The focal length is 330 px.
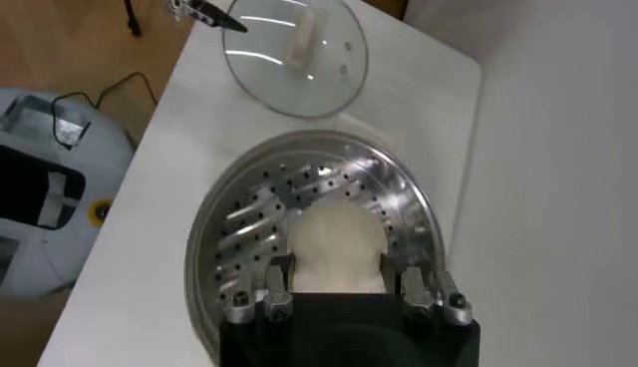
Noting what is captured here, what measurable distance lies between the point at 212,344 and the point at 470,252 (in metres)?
0.486

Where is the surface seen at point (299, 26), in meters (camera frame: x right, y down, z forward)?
(-0.040, -0.276, 0.566)

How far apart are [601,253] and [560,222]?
70mm

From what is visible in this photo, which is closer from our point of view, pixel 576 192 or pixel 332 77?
pixel 576 192

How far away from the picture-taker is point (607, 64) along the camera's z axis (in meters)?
0.471

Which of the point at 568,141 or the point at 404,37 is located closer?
the point at 568,141

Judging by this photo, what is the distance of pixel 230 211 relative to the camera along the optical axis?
1.311 feet

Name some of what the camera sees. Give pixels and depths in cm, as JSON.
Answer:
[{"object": "perforated tray", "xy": [250, 229], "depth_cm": 40.3}]

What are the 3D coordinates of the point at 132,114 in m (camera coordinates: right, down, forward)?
(-0.723, -0.268, 1.230)

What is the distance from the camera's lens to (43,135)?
0.970m

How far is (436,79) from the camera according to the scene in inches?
27.79

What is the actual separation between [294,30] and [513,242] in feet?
1.787

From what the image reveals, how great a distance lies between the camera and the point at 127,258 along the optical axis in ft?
1.604

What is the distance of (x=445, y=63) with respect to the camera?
0.720 meters

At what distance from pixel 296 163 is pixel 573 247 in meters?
0.384

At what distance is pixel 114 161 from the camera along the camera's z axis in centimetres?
96.7

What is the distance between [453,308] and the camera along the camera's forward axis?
148 millimetres

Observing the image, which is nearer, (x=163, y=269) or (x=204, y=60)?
(x=163, y=269)
